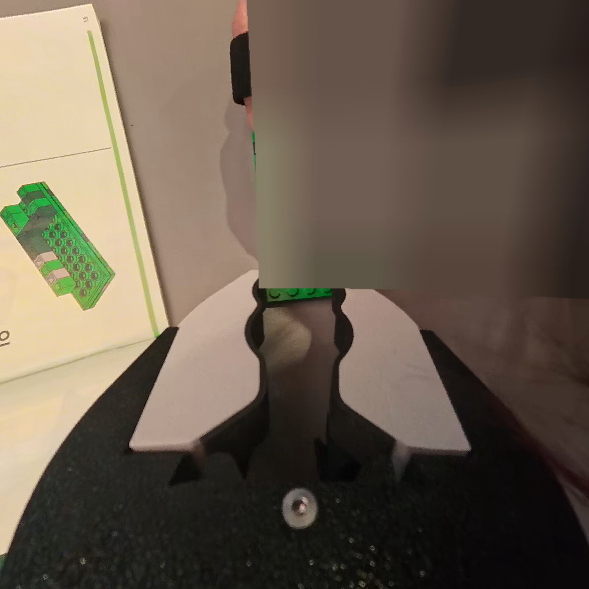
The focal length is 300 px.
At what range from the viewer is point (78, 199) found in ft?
0.484

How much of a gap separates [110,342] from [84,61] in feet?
0.523

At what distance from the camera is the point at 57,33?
0.571ft

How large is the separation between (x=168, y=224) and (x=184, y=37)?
5.01 inches

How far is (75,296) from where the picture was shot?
0.441ft

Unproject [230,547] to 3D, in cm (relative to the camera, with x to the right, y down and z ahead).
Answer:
(-0.9, 3.8, 4.5)

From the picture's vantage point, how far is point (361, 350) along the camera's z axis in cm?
8.6

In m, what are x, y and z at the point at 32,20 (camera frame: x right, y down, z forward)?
(-0.148, -0.155, 0.175)

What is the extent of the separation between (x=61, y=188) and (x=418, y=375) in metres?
0.175

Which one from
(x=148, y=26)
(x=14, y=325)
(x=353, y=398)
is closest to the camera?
(x=353, y=398)

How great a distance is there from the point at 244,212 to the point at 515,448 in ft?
0.459

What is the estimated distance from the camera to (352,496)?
0.051 metres

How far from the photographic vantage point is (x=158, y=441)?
0.207 ft

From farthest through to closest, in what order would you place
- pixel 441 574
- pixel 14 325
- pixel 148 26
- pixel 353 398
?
pixel 148 26 > pixel 14 325 > pixel 353 398 > pixel 441 574

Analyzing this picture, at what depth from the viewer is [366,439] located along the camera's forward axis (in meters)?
0.068

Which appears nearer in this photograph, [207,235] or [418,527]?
[418,527]

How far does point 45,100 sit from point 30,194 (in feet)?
0.185

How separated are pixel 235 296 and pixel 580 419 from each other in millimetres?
172

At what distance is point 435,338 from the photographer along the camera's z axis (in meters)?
0.091

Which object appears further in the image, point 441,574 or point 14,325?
point 14,325

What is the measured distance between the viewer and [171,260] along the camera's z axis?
0.146 m

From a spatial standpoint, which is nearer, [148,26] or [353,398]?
[353,398]

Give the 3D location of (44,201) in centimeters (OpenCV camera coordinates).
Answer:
(-11.8, -4.3, 14.5)
